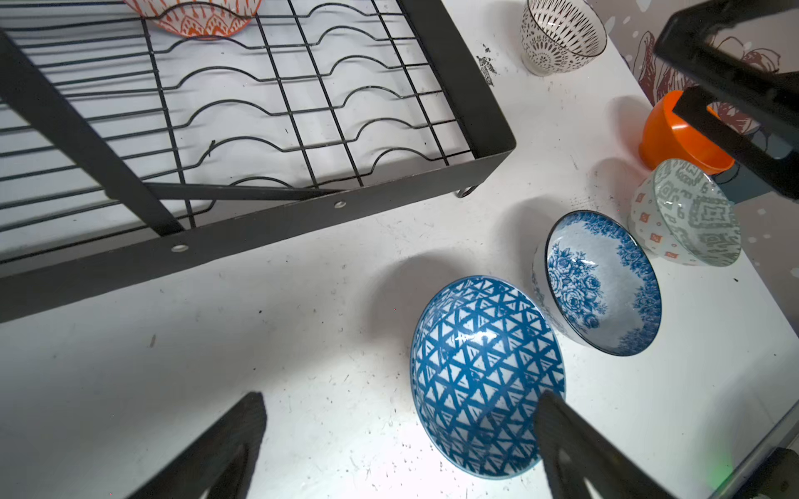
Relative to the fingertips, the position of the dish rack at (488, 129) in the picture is higher.
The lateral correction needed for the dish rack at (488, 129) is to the right.
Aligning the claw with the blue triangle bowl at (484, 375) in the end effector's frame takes 73 mm to the right and 107 mm down.
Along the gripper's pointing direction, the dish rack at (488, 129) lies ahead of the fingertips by 212 mm.
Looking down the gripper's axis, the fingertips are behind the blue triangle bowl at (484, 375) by 99 mm.
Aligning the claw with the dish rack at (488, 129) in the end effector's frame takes 86 mm to the right and 60 mm up.
